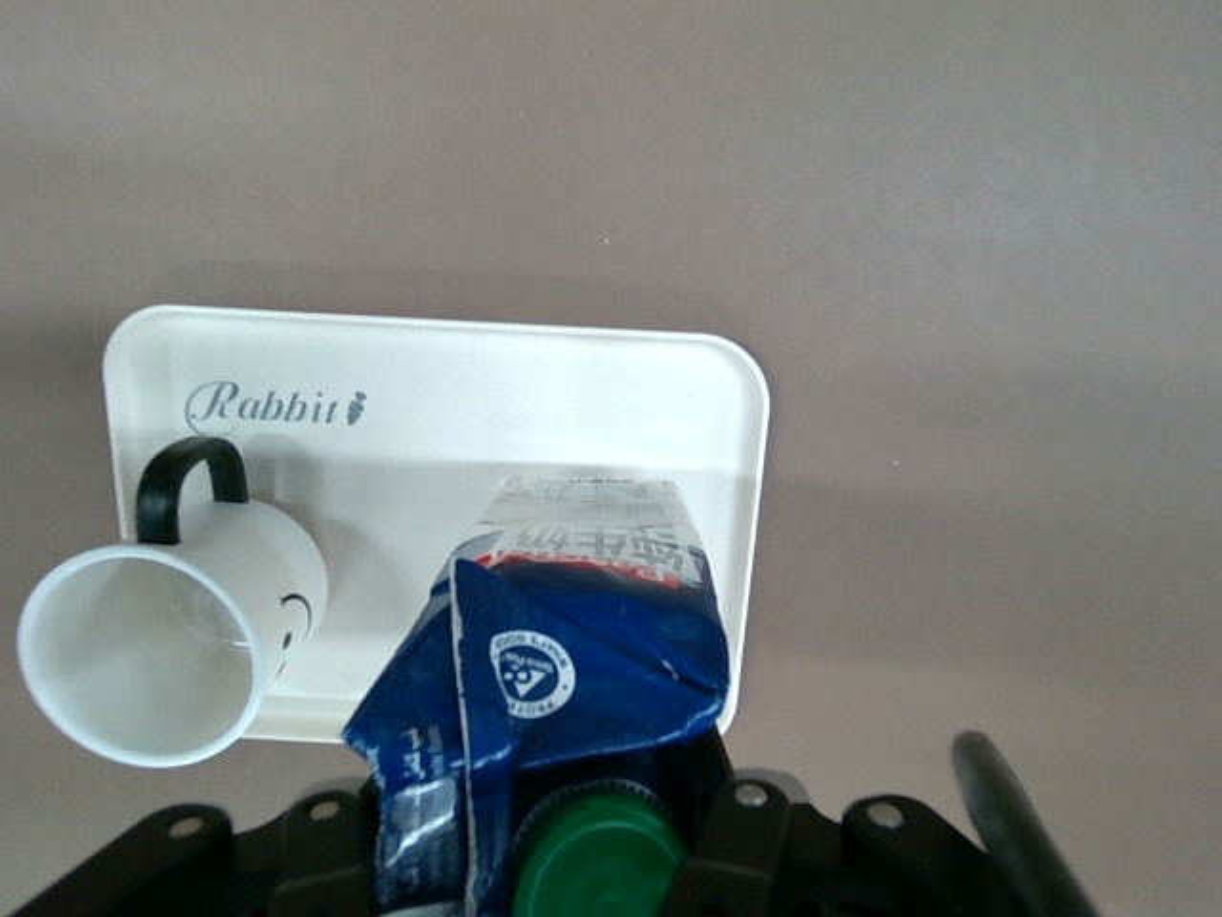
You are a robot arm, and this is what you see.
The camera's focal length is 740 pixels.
To bring the camera into contact with one of the green cap at (604, 854) or the cup, which needs more travel?
Options: the green cap | the cup
the cup
If a robot sorting these two by position mixed up its rule and ordered them right-to-left instead of left-to-right, which comes first, the cup or the green cap at (604, 854)?
Options: the cup | the green cap
the green cap
To shift the view from the green cap at (604, 854) toward the cup, should the camera pan right or left?
Options: right | left
left
Which side of the image centre has room free of the tray at (379, 428), right or left?
Options: left | right
right
